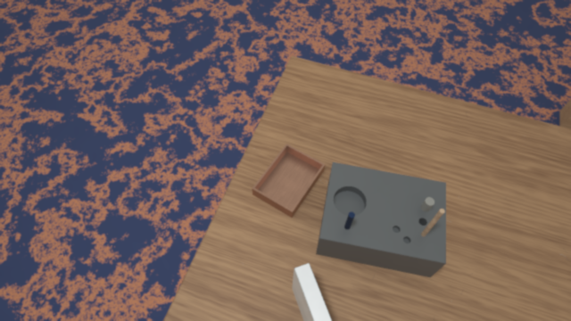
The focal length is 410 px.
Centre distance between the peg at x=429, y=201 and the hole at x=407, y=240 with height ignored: 52 mm
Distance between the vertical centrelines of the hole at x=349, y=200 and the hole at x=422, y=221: 92 mm
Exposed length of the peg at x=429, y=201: 18 mm
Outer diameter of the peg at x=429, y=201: 11 mm
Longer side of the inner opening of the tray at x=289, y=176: 84 mm
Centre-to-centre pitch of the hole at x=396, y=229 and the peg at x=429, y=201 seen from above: 50 mm
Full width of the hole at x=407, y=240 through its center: 9 mm
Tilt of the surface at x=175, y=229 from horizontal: 0°
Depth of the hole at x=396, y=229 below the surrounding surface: 6 mm
